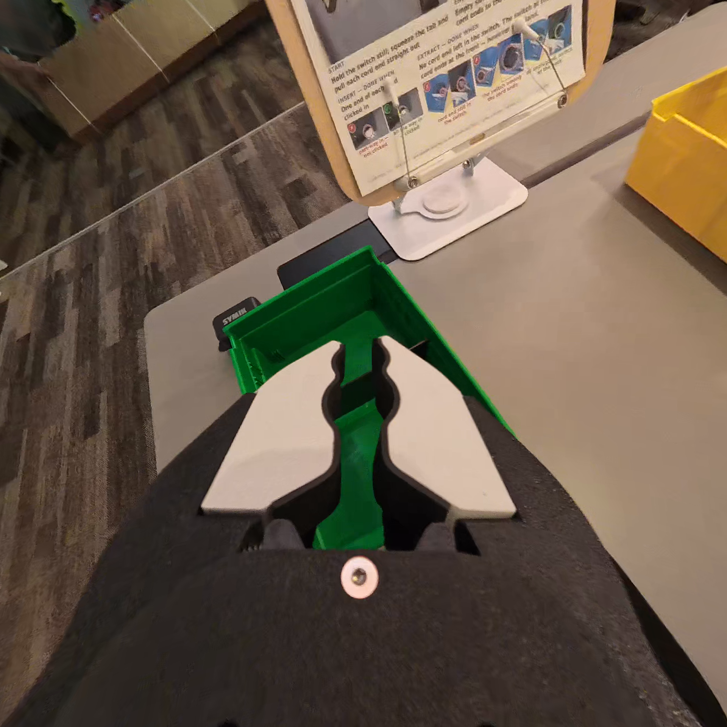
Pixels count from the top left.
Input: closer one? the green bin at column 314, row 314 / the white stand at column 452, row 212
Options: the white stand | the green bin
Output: the green bin
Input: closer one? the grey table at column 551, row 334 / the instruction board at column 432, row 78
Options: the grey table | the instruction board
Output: the instruction board
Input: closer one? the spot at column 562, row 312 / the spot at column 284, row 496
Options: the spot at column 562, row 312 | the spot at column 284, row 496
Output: the spot at column 284, row 496
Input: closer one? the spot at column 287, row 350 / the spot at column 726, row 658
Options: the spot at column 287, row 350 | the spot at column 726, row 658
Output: the spot at column 726, row 658
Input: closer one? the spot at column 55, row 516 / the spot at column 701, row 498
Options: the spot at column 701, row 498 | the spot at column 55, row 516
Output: the spot at column 701, row 498
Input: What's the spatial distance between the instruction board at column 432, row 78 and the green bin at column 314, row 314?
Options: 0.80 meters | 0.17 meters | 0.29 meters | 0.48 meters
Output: 0.29 meters
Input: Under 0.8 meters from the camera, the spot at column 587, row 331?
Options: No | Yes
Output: Yes
